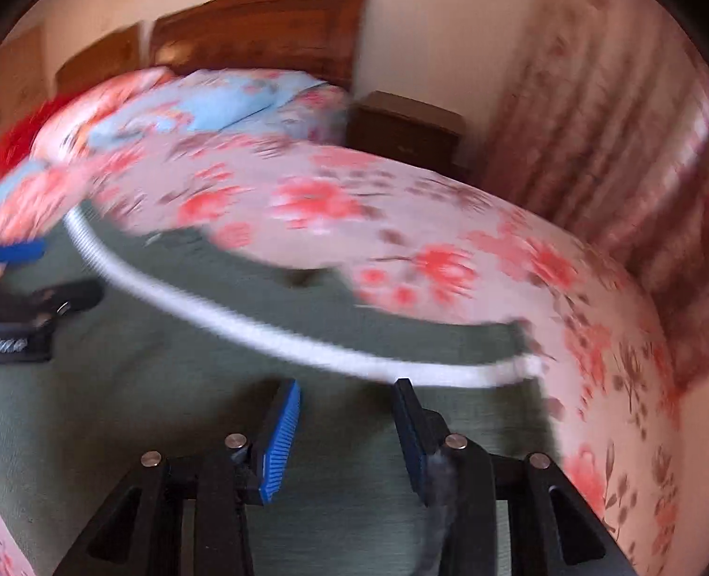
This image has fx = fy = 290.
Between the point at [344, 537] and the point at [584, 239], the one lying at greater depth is the point at [584, 239].
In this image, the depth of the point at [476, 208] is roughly 253 millimeters.
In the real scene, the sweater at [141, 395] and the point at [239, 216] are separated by 148 millimeters, point to point.
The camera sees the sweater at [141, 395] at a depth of 96 millimeters.
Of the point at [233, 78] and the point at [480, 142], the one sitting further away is the point at [480, 142].
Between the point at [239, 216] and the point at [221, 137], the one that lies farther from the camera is the point at [221, 137].
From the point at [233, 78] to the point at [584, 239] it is 1095 millimeters.
